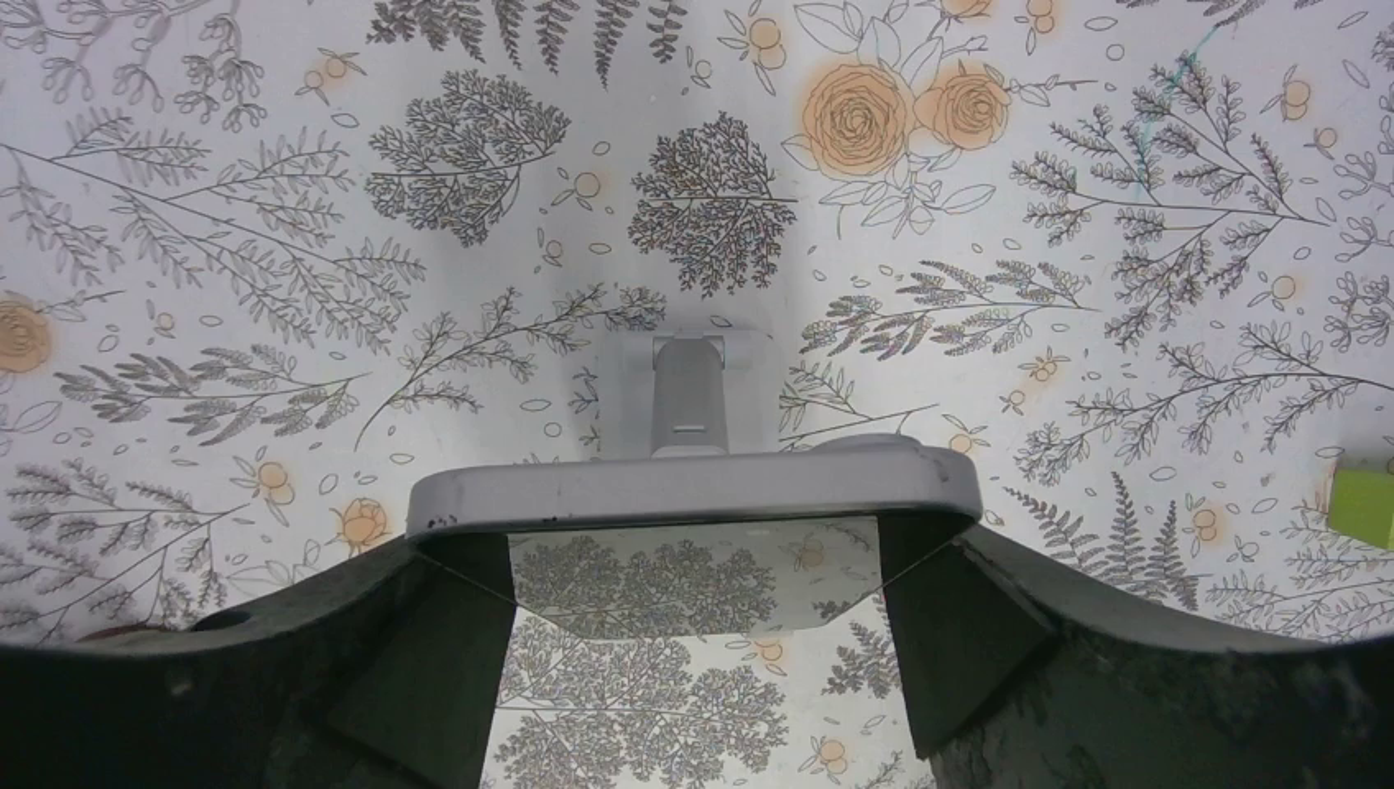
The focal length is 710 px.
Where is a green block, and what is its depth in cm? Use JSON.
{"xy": [1361, 489], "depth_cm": 27.0}
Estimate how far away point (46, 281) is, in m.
0.257
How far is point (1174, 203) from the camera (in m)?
0.261
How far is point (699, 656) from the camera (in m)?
0.288
